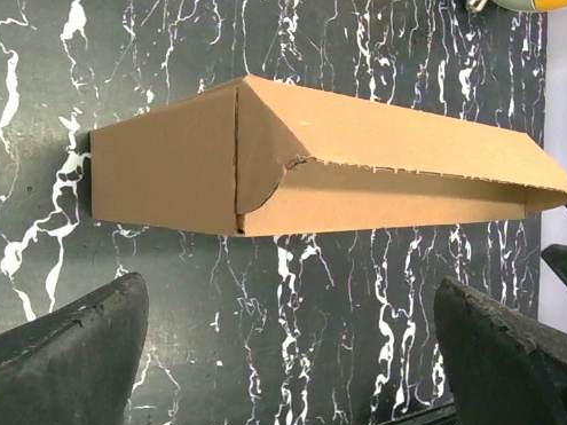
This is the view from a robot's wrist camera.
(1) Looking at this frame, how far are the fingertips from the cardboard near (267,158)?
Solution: About 6.2cm
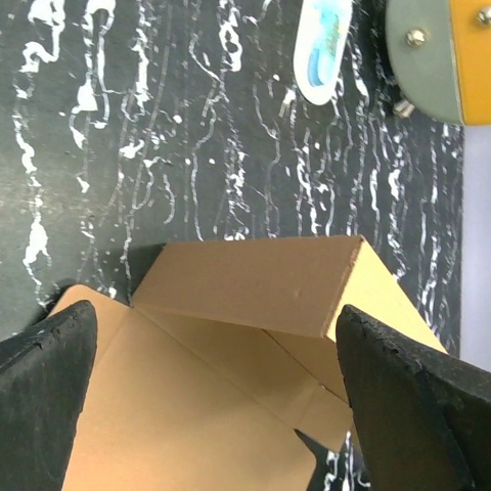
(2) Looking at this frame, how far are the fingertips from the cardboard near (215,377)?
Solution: About 27.6cm
